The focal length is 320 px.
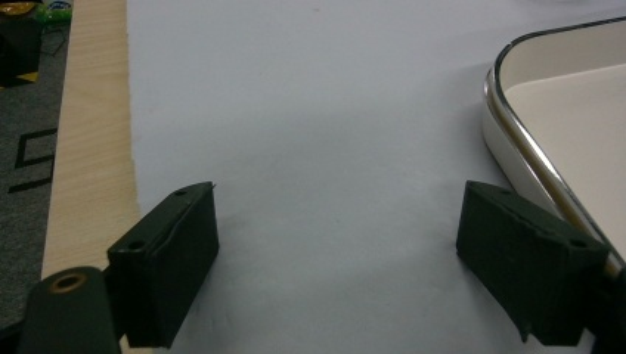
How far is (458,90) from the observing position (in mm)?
137

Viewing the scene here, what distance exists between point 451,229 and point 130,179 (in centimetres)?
12.6

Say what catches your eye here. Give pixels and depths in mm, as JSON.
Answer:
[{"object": "tray", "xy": [545, 126], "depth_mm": 122}]

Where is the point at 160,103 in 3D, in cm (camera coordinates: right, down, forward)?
(-6.4, -3.1, 13.5)

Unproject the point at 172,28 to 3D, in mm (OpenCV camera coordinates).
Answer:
(-70, -74, 159)

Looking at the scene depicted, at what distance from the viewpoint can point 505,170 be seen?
11.0 centimetres

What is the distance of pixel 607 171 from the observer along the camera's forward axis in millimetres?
112

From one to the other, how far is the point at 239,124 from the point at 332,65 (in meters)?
0.051

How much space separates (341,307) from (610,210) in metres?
0.094

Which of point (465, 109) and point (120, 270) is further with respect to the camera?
point (465, 109)

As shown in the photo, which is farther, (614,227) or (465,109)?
(465,109)

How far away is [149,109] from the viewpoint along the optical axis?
5.24 inches

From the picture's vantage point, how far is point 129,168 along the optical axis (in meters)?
0.135

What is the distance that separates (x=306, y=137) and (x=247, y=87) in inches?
1.47

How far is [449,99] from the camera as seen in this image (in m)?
0.134

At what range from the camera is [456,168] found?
0.117 meters

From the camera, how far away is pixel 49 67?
1028 millimetres

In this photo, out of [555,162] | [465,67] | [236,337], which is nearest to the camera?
[236,337]
